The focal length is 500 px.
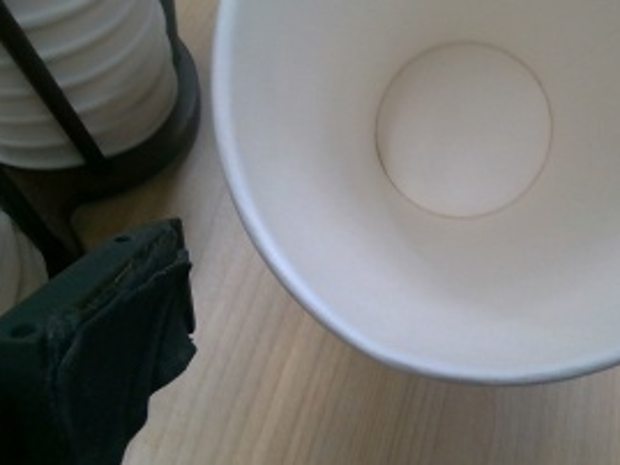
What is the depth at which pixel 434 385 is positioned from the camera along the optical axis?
0.644 ft

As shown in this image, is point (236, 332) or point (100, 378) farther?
point (236, 332)

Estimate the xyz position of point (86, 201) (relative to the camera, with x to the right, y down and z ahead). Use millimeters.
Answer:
(-89, -13, 216)

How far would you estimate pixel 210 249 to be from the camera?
0.706 ft

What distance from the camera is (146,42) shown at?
190 millimetres

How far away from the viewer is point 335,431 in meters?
0.187

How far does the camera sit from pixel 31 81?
0.532 ft

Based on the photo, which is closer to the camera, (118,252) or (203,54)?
(118,252)

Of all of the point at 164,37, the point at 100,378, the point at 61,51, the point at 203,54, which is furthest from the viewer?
the point at 203,54

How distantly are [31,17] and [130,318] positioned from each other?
116 mm

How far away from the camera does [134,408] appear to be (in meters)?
0.078

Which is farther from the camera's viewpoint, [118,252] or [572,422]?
[572,422]

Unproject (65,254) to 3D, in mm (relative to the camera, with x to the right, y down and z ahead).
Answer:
(-89, 8, 199)

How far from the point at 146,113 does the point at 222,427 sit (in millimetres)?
125

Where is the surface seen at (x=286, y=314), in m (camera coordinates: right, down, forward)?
(-0.009, 0.033, 0.205)

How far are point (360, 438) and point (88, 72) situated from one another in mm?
160

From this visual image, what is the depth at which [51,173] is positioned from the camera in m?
0.210

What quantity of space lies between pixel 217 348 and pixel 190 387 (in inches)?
0.66

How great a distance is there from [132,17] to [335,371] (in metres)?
0.146

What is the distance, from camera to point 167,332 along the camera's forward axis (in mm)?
85

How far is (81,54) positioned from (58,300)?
4.98 inches

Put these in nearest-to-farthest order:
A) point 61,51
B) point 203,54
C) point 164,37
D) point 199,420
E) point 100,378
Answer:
point 100,378 < point 61,51 < point 199,420 < point 164,37 < point 203,54

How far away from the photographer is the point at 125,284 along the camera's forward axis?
2.98 inches
